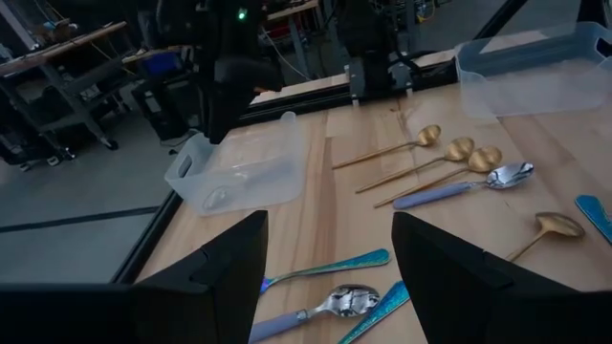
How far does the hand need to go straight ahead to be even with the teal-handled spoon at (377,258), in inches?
Roughly 7.5 inches.
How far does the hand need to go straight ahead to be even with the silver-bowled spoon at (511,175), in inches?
Roughly 9.7 inches.
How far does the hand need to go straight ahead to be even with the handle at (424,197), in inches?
Roughly 10.1 inches.
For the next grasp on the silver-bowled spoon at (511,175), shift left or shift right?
Right.
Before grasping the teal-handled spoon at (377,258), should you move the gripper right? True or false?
True.
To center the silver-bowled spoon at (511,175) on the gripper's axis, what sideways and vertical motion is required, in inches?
9.1 inches to the right, 2.7 inches down.
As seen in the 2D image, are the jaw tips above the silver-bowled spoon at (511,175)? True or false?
False.
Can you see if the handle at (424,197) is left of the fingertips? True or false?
False.
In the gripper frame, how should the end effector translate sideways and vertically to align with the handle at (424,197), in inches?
5.3 inches to the right, 4.0 inches down.
